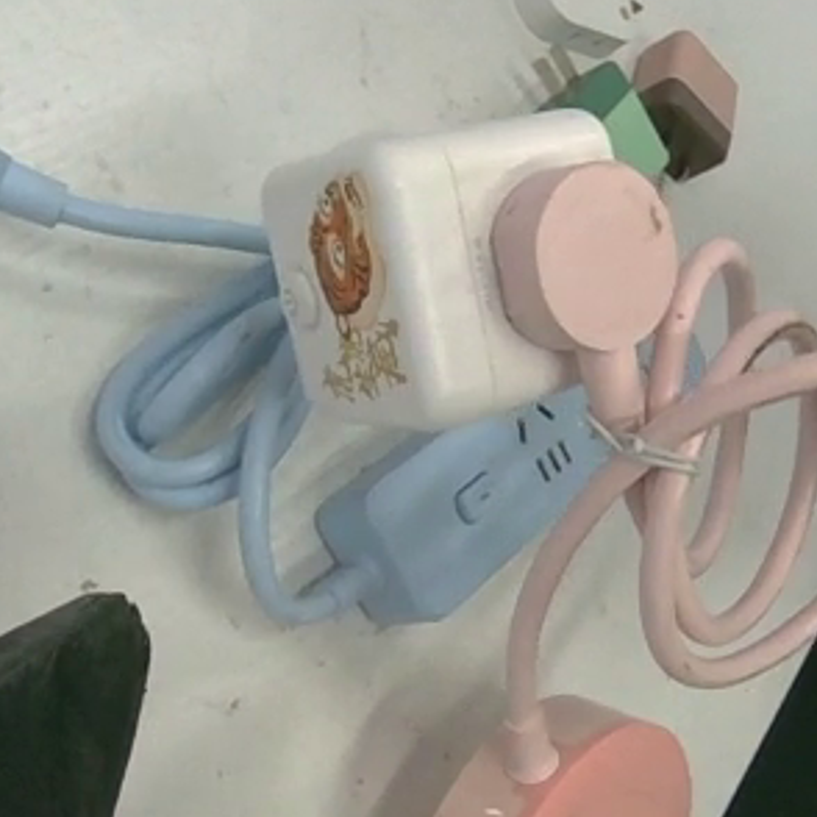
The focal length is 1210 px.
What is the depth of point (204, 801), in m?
0.31
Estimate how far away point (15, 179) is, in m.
0.27
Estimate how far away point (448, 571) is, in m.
0.34
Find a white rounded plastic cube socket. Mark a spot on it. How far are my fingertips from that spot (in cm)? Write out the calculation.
Where the fingertips would meet: at (496, 618), depth ≈ 14.9 cm
White rounded plastic cube socket: at (418, 362), depth ≈ 22.8 cm
Forward = object depth - fingertip depth = 22.8 - 14.9 = 7.9 cm
Right of the fingertips ≈ -1.8 cm
Down from the fingertips ≈ -3.9 cm
Straight-line distance = √(forward² + right² + down²) = √(7.9² + (-1.8)² + (-3.9)²) = 9.0 cm
